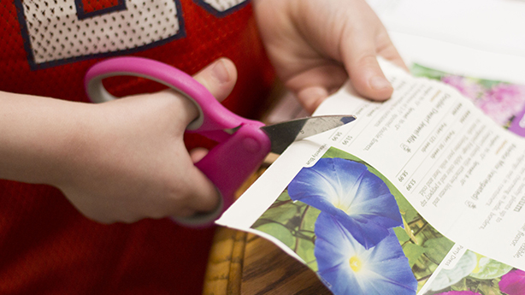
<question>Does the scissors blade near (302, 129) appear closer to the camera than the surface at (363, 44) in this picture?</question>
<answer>Yes</answer>
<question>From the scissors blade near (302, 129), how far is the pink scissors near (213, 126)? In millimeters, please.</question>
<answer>Best guess: 64 mm.</answer>
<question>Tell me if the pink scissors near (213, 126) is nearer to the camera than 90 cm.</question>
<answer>Yes</answer>
